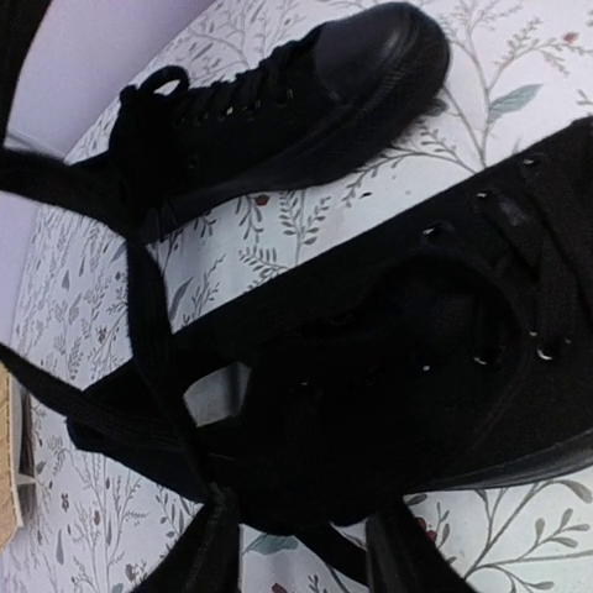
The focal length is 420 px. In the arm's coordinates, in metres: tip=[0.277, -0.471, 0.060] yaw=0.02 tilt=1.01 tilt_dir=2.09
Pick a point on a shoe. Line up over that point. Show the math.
Shoe: at (299, 120)
Where the gripper would land: (323, 500)
Offset right in the picture ≈ -0.014 m
Offset up in the picture ≈ 0.142 m
Picture right, in the arm's axes = (cos(yaw), sin(yaw)) = (cos(0.02), sin(0.02)) = (1.000, 0.020)
Picture up, in the arm's axes = (-sin(yaw), cos(yaw)) = (-0.020, 1.000)
Move = offset right × picture right + offset up × picture up = -0.014 × (1.000, 0.020) + 0.142 × (-0.020, 1.000) = (-0.017, 0.142) m
Target = tip + move = (0.277, -0.471) + (-0.017, 0.142) = (0.260, -0.329) m
Distance to move = √((-0.017)² + 0.142²) = 0.143 m
Lined up before the move (within 0.02 m)? 0.143 ≥ 0.02, so no
